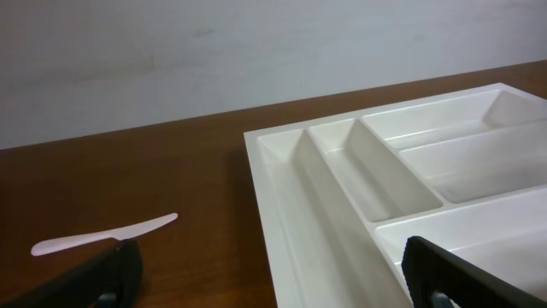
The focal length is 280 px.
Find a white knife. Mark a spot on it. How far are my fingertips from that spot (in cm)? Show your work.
Where the fingertips would meet: pixel (271, 252), depth ≈ 9.5 cm
White knife: pixel (48, 246), depth ≈ 33.7 cm
Ahead = object depth - fingertip depth = 33.7 - 9.5 = 24.2 cm
Right of the fingertips ≈ -27.7 cm
Down from the fingertips ≈ 8.0 cm
Total distance = √(ahead² + right² + down²) = √(24.2² + (-27.7)² + 8.0²) = 37.6 cm
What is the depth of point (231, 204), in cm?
36.7
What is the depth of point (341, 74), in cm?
61.1
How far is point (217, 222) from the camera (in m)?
0.343
